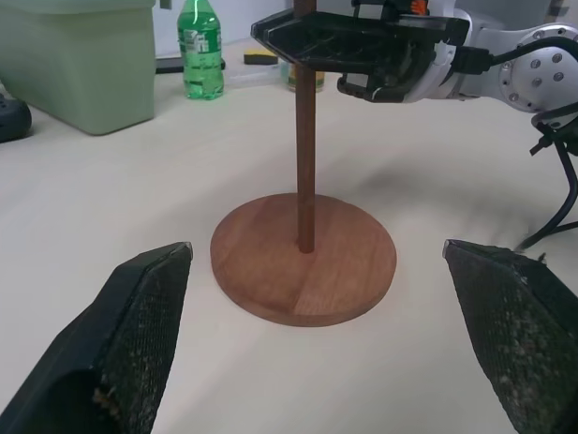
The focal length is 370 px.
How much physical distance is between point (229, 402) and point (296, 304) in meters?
0.069

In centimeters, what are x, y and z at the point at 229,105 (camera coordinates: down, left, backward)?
(-16.7, 9.0, -55.9)

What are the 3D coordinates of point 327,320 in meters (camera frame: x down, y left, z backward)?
(0.064, -0.024, -0.231)

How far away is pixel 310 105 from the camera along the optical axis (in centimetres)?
20.9

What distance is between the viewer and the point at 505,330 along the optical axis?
0.246 ft

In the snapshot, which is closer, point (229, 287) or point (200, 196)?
point (229, 287)

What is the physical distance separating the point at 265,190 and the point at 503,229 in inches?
8.62

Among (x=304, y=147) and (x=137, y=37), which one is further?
(x=137, y=37)

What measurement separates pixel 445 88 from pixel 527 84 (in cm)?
5.5

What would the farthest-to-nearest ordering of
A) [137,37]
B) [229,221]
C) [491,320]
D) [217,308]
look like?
[137,37] > [229,221] > [217,308] > [491,320]

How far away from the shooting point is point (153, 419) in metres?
0.074

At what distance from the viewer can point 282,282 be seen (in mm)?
248

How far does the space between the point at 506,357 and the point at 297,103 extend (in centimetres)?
16.8

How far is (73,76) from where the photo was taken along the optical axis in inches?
15.85

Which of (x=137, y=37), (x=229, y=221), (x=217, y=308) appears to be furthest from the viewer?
(x=137, y=37)

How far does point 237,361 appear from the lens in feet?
0.695

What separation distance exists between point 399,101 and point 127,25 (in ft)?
1.080

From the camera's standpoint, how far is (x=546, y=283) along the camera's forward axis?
6.9 centimetres

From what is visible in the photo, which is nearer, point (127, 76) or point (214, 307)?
point (214, 307)

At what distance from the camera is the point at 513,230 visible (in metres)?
0.327

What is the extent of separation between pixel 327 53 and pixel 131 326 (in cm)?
17.8

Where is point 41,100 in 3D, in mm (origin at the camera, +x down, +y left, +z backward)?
(-149, 317, -473)

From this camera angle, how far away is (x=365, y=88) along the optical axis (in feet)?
0.790
